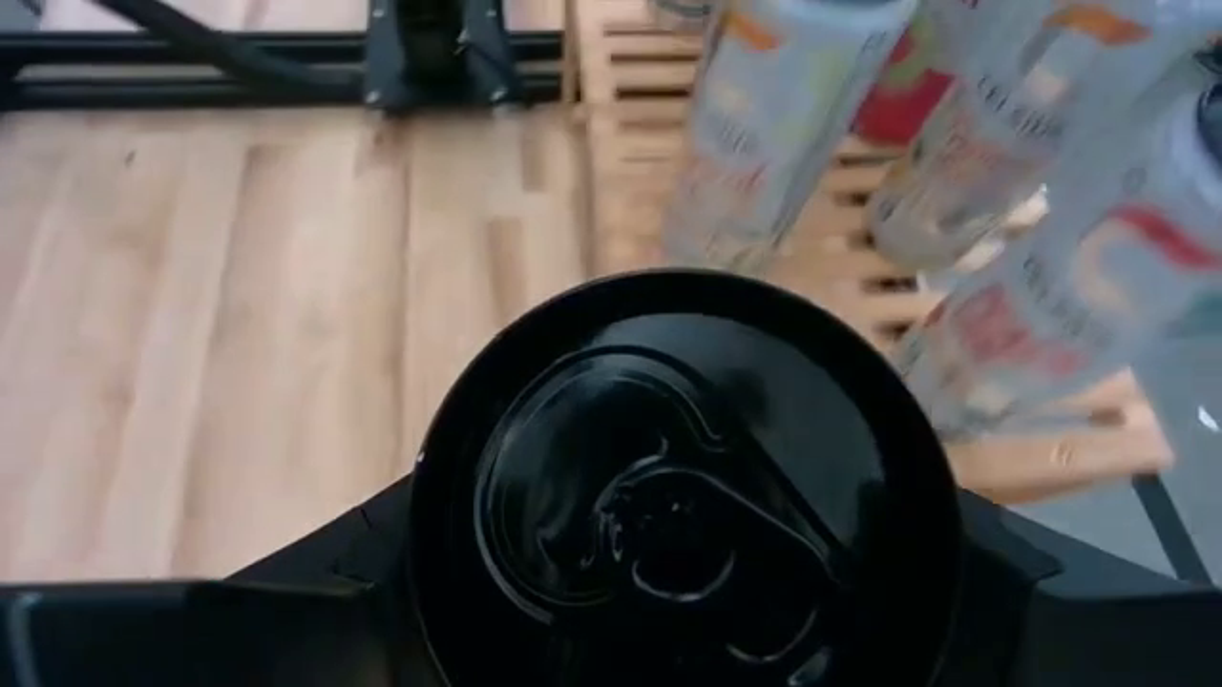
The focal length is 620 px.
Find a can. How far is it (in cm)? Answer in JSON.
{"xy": [1054, 315], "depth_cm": 19.6}
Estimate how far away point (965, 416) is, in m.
0.257
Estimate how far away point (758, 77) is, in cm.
18.8
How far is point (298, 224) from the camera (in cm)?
49.3
